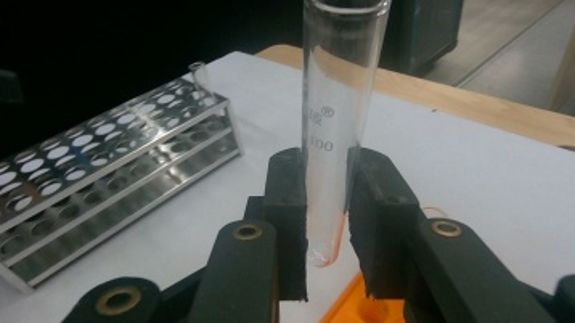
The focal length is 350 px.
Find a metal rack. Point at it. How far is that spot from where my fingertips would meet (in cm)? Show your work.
Where the fingertips would meet: at (328, 208), depth ≈ 11.2 cm
Metal rack: at (60, 196), depth ≈ 28.4 cm
Forward = object depth - fingertip depth = 28.4 - 11.2 = 17.2 cm
Right of the fingertips ≈ -20.6 cm
Down from the fingertips ≈ 0.3 cm
Distance = √(forward² + right² + down²) = √(17.2² + (-20.6)² + 0.3²) = 26.8 cm
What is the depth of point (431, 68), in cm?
195.9
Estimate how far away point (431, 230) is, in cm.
7.5
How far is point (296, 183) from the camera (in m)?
0.085
